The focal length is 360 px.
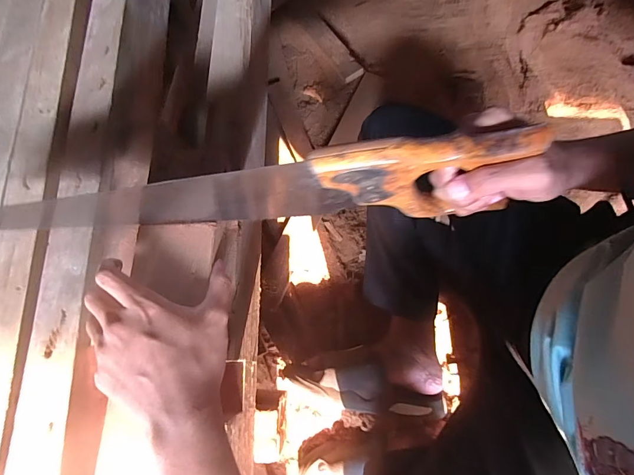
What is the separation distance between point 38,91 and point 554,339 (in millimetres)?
685

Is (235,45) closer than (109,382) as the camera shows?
No

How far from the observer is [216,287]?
0.33m

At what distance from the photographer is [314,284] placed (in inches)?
29.30

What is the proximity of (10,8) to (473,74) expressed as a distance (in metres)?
0.95

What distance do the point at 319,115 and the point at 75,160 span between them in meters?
0.59

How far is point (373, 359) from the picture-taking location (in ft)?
2.08

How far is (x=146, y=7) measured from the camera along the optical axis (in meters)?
0.61

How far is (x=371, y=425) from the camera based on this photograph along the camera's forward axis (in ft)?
2.13

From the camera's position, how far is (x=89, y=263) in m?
0.39

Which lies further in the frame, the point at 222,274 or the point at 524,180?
the point at 222,274

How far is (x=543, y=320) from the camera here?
39.9 centimetres

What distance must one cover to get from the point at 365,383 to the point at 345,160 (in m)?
0.46

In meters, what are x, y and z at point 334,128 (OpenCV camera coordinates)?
(0.042, -0.266, 0.888)

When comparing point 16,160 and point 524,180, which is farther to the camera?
point 16,160

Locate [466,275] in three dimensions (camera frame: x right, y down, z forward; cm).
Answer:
(23.0, 5.9, 57.1)

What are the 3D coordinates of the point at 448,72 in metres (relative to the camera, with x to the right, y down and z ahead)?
(0.329, -0.414, 0.926)

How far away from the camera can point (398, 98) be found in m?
0.91

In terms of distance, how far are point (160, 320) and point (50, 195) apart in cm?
25.8

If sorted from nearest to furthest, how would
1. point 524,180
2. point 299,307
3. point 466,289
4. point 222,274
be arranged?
point 524,180 < point 222,274 < point 466,289 < point 299,307

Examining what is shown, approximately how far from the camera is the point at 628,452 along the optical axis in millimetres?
229

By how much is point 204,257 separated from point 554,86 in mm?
951

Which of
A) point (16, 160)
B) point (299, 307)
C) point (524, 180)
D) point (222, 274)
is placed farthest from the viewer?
point (299, 307)
